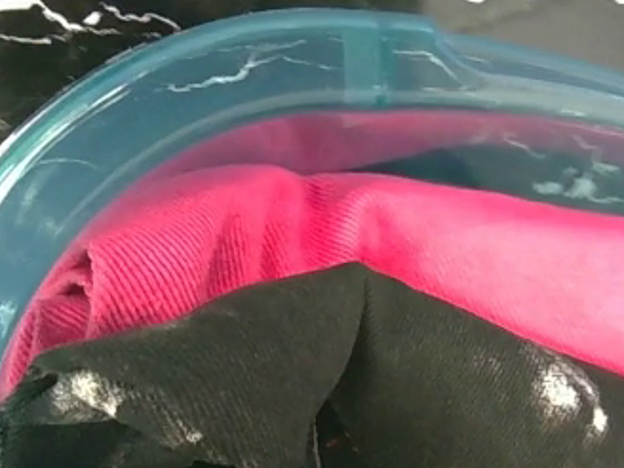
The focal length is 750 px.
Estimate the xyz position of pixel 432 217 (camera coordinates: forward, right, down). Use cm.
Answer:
(15.6, 2.5, -0.3)

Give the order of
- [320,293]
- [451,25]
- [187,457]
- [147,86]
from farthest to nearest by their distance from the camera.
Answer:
1. [451,25]
2. [147,86]
3. [320,293]
4. [187,457]

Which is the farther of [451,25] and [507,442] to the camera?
[451,25]

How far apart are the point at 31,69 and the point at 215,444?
126 mm

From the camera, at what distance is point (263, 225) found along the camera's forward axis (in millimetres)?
150

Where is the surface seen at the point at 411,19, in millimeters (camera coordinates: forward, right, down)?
(230, 29, -63)

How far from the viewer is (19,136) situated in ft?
0.586

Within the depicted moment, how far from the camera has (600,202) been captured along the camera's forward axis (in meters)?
0.212

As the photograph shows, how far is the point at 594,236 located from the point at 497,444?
55mm

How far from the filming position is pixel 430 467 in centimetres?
12.9

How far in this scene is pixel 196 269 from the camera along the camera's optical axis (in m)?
0.138

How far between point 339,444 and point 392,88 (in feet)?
0.364

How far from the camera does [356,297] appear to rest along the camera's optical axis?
0.129 m

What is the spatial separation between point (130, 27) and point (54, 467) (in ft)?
0.400

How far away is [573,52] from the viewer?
258 mm

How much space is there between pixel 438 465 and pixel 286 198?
0.202 feet

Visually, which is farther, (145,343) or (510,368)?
(510,368)

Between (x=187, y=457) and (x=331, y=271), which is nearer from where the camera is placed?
(x=187, y=457)

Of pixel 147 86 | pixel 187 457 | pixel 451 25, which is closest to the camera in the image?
pixel 187 457

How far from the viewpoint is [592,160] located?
21.0 centimetres

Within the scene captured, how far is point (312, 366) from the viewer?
0.365 ft

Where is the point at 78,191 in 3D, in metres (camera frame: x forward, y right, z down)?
(0.167, -0.052, -0.009)
